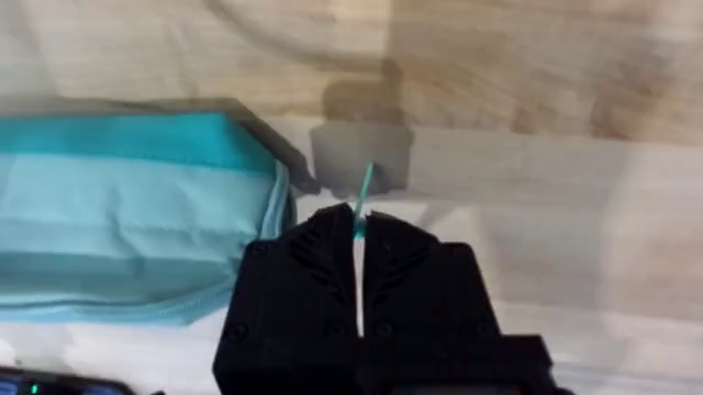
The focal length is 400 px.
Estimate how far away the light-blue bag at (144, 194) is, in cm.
17.8
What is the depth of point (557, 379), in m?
0.34
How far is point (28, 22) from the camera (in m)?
0.17
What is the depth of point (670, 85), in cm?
16.1
